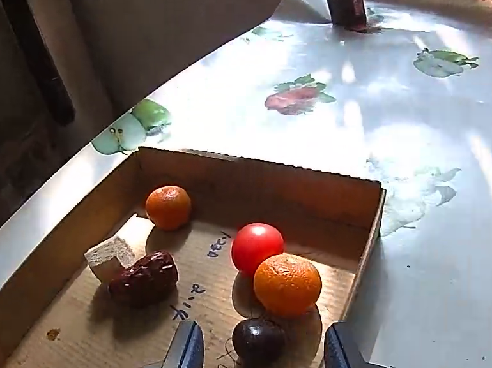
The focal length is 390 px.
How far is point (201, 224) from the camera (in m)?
0.27
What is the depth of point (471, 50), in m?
0.42
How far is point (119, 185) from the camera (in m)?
0.30
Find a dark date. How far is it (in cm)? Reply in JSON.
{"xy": [140, 286], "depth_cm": 21.9}
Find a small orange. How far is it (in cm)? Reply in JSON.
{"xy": [169, 205], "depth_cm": 26.5}
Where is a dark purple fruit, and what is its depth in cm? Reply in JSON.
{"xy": [257, 340], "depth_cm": 18.4}
